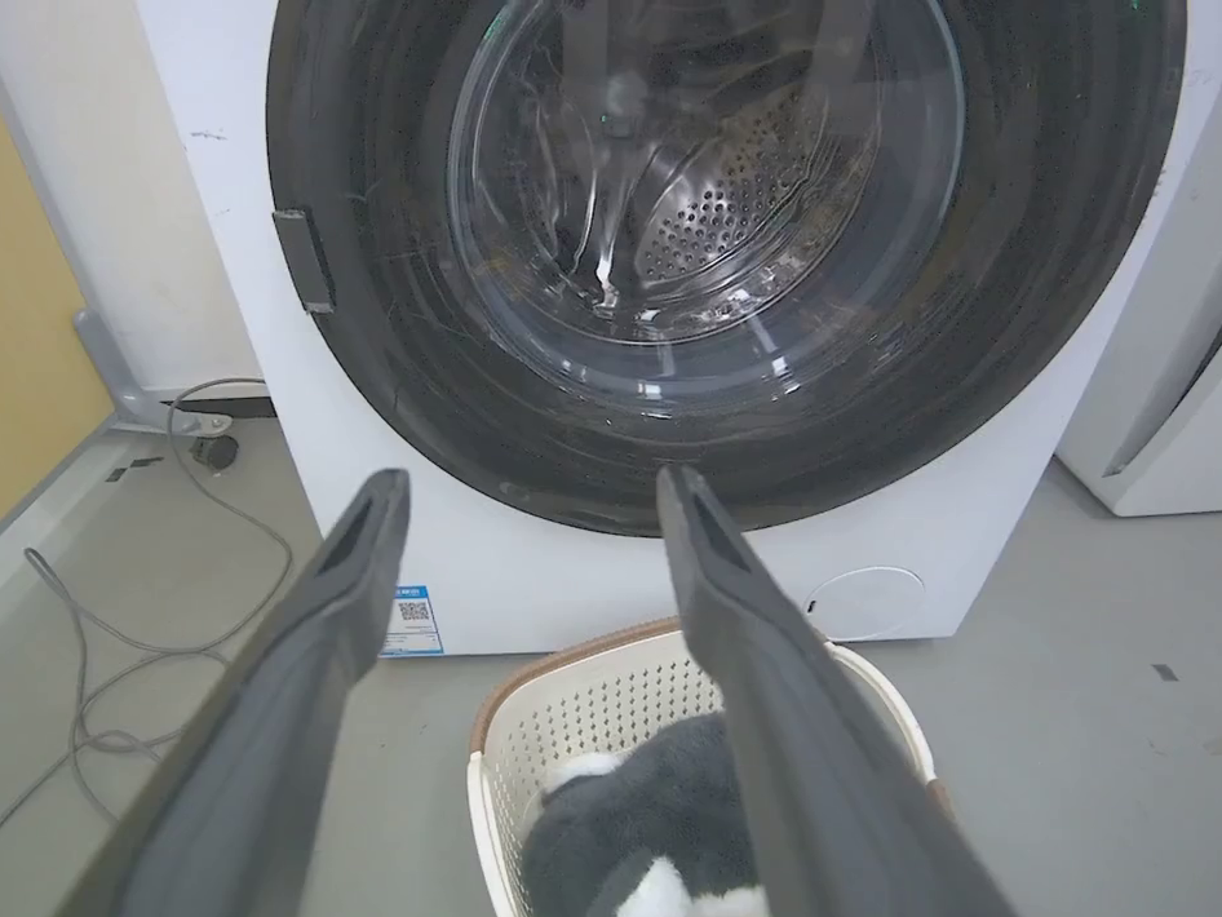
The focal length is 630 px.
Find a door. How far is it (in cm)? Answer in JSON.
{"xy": [398, 257], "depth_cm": 38.6}
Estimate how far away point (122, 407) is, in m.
1.013
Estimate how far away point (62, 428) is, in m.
0.915
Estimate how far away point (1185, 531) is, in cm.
74.4
